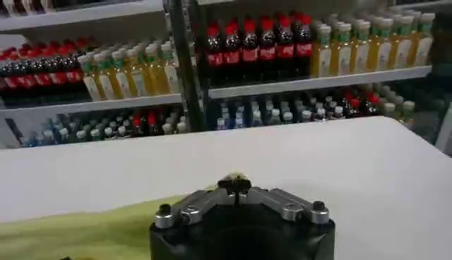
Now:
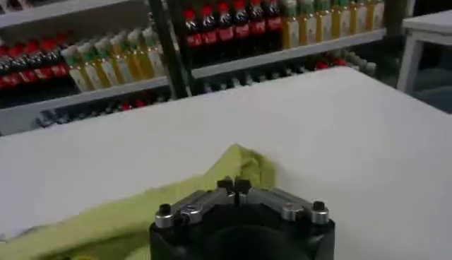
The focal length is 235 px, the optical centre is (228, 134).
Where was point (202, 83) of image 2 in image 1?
[219, 102]
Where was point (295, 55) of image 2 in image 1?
[323, 85]
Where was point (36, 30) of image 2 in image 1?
[60, 33]
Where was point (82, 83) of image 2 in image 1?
[95, 91]
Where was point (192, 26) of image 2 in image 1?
[214, 44]
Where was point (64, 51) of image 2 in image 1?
[81, 58]
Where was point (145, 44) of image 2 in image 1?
[162, 58]
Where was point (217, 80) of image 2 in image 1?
[235, 101]
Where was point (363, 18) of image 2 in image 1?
[405, 53]
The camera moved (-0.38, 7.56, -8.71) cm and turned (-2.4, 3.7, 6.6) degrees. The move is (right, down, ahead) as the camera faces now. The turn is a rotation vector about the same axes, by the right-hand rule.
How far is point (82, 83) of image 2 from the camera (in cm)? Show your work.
Same point in image 1: (95, 91)
Lens distortion: small
With the camera's turn undone = (95, 91) rotated by (2.4, -3.7, -6.6) degrees = (68, 96)
Shift in x = 68 − 82 = -14 px
Pixels from centre = 68 − 228 = -160 px
Depth = (focal length × move right − pixels from centre × move ahead) / shift = (235 × (-0.38) − (-160) × (-8.71)) / (-14) = (-89.3 − 1393.6) / (-14) = -1482.9 / (-14) = 105.9 cm
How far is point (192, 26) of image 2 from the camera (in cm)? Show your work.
Same point in image 1: (214, 44)
Lens distortion: small
With the camera's turn undone = (214, 44) rotated by (2.4, -3.7, -6.6) degrees = (187, 35)
Shift in y = 35 − 26 = 9 px, too small to triangulate
Depth by eye ≈ 99.2 cm
